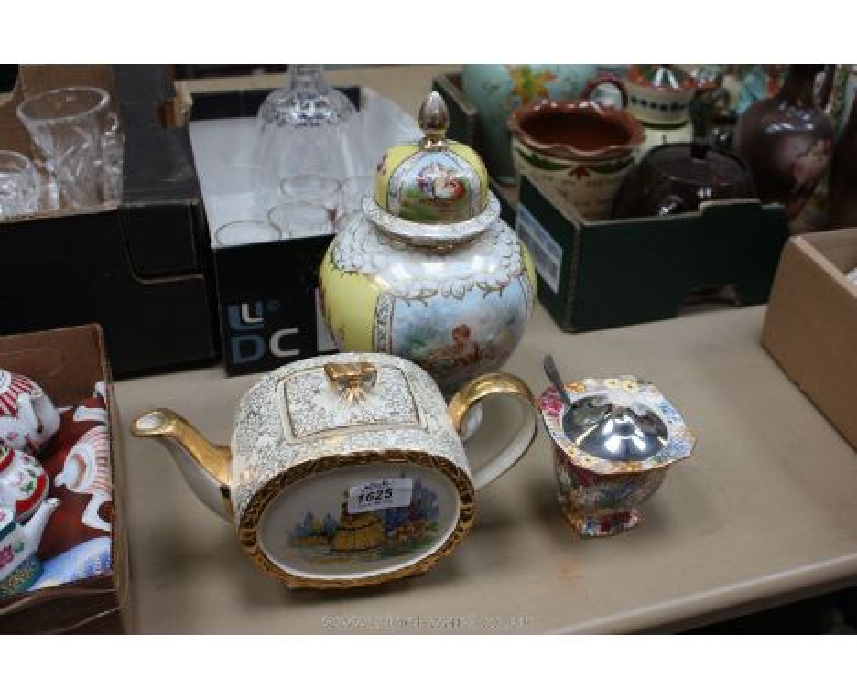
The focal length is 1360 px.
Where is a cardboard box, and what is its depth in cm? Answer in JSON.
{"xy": [632, 247], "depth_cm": 125.2}
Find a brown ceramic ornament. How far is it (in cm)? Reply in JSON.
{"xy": [788, 141], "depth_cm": 132.7}
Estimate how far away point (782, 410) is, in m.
1.21
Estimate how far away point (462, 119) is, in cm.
146.0
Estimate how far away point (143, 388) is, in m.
1.21
